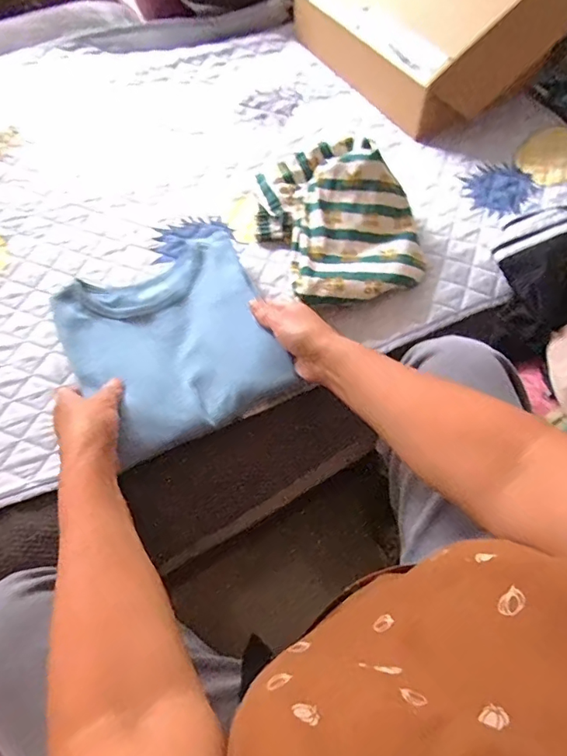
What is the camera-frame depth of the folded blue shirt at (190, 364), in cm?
58.4
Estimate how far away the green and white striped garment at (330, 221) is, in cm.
65.3
